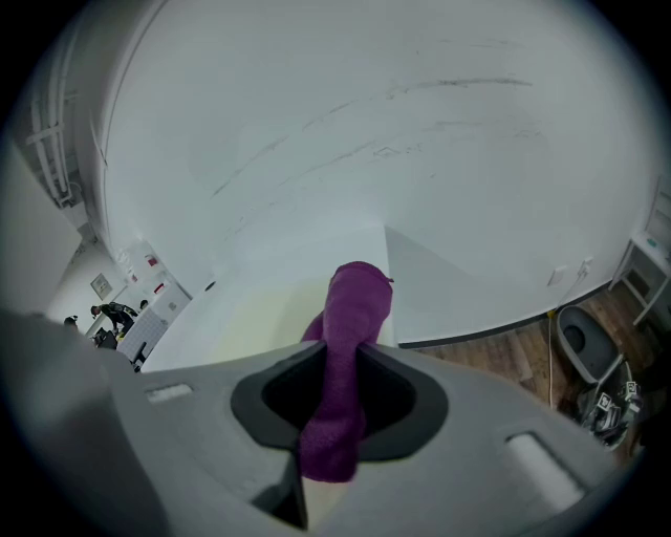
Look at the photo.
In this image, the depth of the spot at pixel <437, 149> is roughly 11.4 inches.
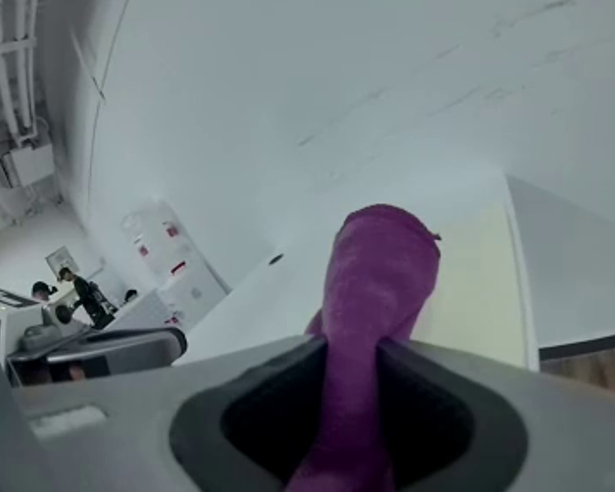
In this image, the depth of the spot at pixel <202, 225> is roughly 56.1 inches.
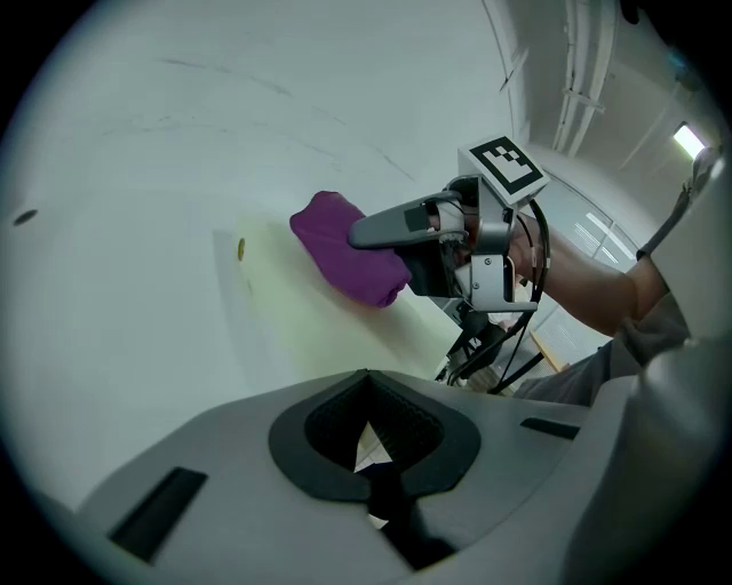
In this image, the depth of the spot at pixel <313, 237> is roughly 6.7 inches.
